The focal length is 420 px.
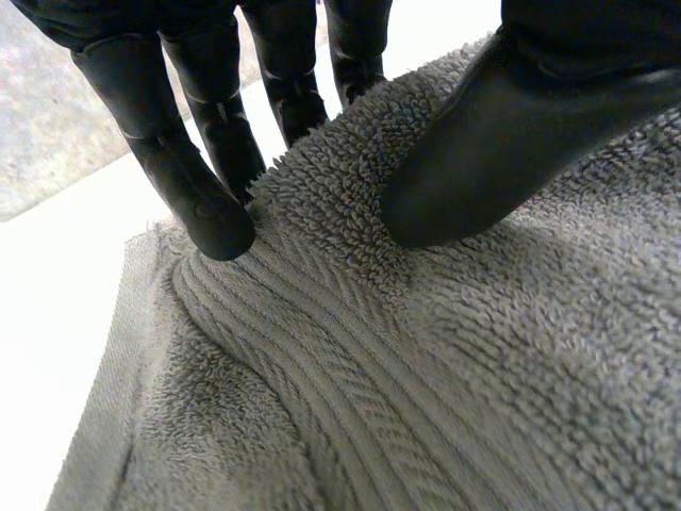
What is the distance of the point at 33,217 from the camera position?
430 millimetres

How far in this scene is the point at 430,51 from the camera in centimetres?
52.7

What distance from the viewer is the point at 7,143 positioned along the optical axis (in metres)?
0.455

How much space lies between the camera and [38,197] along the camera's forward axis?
0.485 meters

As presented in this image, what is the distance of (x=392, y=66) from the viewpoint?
0.517 meters

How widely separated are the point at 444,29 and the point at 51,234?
54.1cm

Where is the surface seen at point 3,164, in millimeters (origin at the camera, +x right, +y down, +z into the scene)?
(-374, -105, 458)

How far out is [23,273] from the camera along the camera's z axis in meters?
0.335

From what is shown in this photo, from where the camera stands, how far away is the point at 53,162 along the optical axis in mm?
485

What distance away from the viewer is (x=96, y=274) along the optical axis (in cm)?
30.8

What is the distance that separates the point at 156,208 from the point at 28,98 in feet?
0.808

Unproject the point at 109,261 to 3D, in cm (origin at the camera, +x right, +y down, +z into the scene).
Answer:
(-17.8, 0.2, 31.8)

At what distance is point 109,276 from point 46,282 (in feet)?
0.186

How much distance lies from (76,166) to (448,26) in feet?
1.717

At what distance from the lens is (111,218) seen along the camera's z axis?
1.209ft

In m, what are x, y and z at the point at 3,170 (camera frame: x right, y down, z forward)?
(-0.375, -0.098, 0.459)

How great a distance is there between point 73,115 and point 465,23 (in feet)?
1.681
